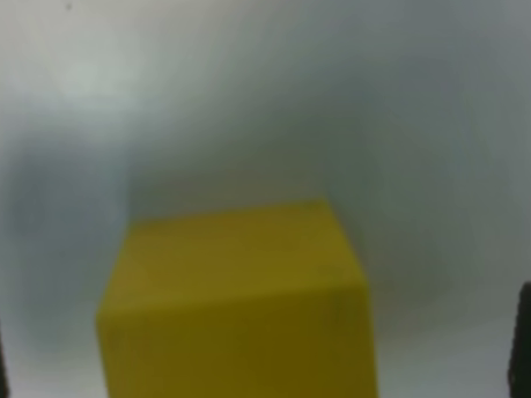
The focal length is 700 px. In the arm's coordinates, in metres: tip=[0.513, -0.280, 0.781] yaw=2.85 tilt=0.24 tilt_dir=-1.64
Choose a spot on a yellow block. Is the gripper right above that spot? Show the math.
Yellow block: at (231, 314)
Where the gripper would land: (242, 323)
Error right in the picture ≈ -0.002 m
Error up in the picture ≈ 0.008 m
Picture right, in the arm's axes = (cos(yaw), sin(yaw)) = (cos(2.85), sin(2.85)) = (-0.958, 0.287)
Picture up, in the arm's axes = (-sin(yaw), cos(yaw)) = (-0.287, -0.958)
Move = error right × picture right + error up × picture up = -0.002 × (-0.958, 0.287) + 0.008 × (-0.287, -0.958) = (0.000, -0.008) m
Target = tip + move = (0.513, -0.280) + (0.000, -0.008) = (0.513, -0.288) m
Distance to move = √(0.000² + (-0.008)²) = 0.008 m
Lined up (within 0.02 m)? 0.008 < 0.02, so yes
